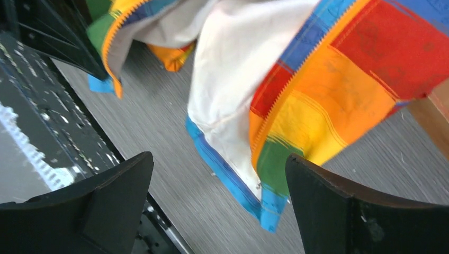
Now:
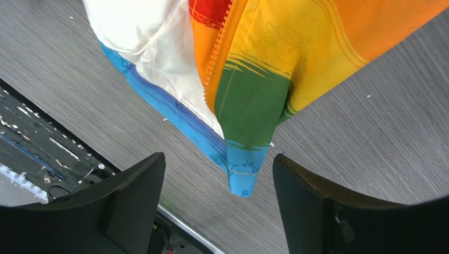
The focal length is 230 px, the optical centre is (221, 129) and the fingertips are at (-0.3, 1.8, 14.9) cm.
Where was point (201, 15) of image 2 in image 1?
[257, 111]
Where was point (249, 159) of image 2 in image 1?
[276, 201]
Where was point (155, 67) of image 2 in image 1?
[219, 137]
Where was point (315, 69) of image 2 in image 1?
[318, 147]
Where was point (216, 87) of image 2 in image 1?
[260, 149]
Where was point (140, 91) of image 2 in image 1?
[201, 151]
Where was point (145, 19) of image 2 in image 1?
[225, 108]
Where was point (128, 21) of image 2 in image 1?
[214, 108]
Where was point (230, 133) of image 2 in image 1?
[266, 180]
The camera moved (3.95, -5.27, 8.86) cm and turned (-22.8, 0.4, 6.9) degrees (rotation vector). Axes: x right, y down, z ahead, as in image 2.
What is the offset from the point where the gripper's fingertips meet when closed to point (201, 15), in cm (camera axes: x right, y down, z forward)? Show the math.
Same point in image 1: (257, 111)
Lens distortion: small
Corrected for the turn = (257, 111) rotated by (22.8, -0.4, -6.9) degrees = (251, 6)
Shift in x = 251 - 201 = 50 px
Pixels from centre = 251 - 221 = 30 px
Depth = (focal length × move right - pixels from centre × move ahead) / shift = (230 × 3.95 - 30 × 8.86) / 50 = (908.5 - 265.8) / 50 = 642.7 / 50 = 12.9 cm
Right of the camera = (x - centre x) × depth / focal length = (201 - 221) × 12.9 / 230 = -1.1 cm
Down from the camera = (y - centre y) × depth / focal length = (15 - 129) × 12.9 / 230 = -6.4 cm
From the fingertips = (right, down, depth) - fingertips = (-1.1, -6.4, 12.9) - (-0.3, 1.8, 14.9) = (-0.8, -8.2, -2.0) cm
Between the fingers? no
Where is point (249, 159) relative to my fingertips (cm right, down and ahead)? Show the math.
Same point in image 1: (276, 201)
Lens distortion: small
Corrected for the turn = (276, 201) rotated by (22.8, -0.4, -6.9) degrees = (275, 101)
Shift in y = 101 - 159 = -58 px
Pixels from centre = 101 - 129 = -28 px
Depth = (focal length × move down - pixels from centre × move ahead) / shift = (230 × (-5.27) - (-28) × 8.86) / (-58) = (-1212.1 - (-248.08)) / (-58) = -964.02 / (-58) = 16.6 cm
Right of the camera = (x - centre x) × depth / focal length = (249 - 221) × 16.6 / 230 = 2.0 cm
Down from the camera = (y - centre y) × depth / focal length = (159 - 129) × 16.6 / 230 = 2.2 cm
From the fingertips = (right, down, depth) - fingertips = (2.0, 2.2, 16.6) - (-0.3, 1.8, 14.9) = (2.3, 0.4, 1.7) cm
Between the fingers? maybe
